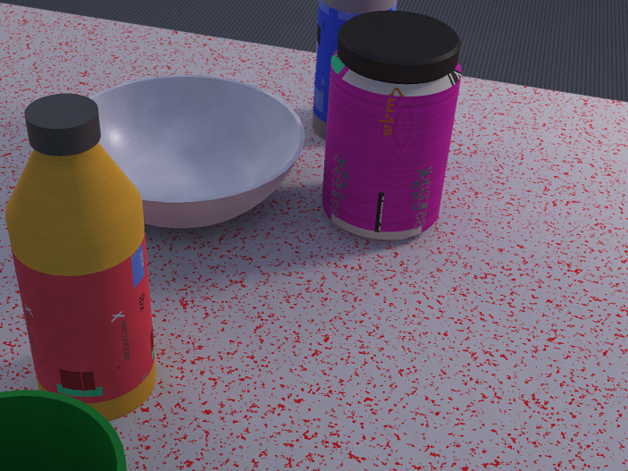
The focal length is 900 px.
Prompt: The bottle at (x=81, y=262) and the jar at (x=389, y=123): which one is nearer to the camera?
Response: bottle

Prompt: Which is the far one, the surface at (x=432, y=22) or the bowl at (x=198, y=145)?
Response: bowl at (x=198, y=145)

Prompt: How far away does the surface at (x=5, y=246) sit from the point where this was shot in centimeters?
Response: 55.9

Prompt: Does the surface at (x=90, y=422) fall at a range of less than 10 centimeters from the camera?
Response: No.

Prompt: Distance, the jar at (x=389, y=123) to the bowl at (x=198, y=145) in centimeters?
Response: 17.6

